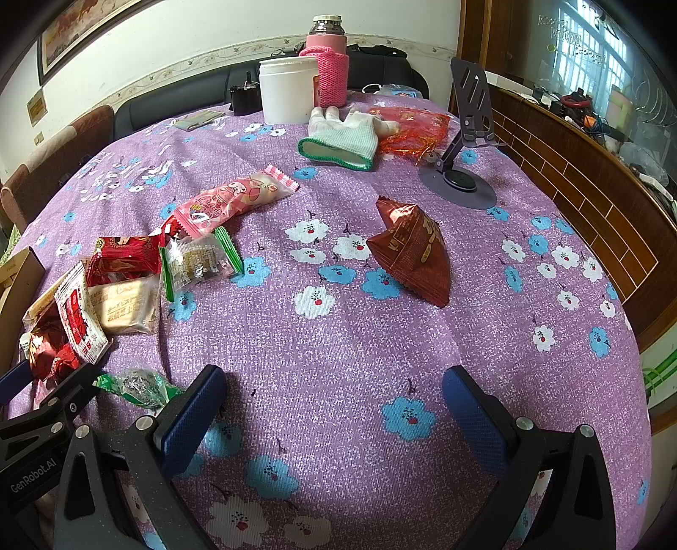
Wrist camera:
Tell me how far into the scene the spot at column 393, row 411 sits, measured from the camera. Around 4.0 in
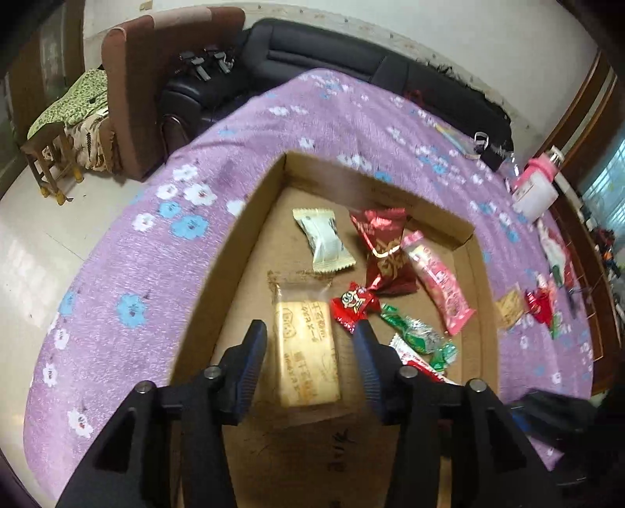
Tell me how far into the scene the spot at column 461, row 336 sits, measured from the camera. Around 7.0 in
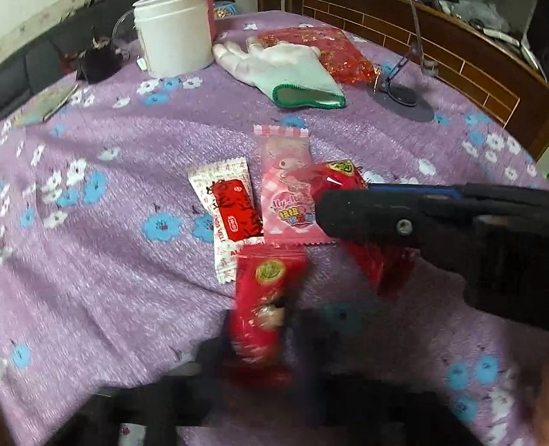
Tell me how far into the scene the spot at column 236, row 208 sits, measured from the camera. Around 5.5 in
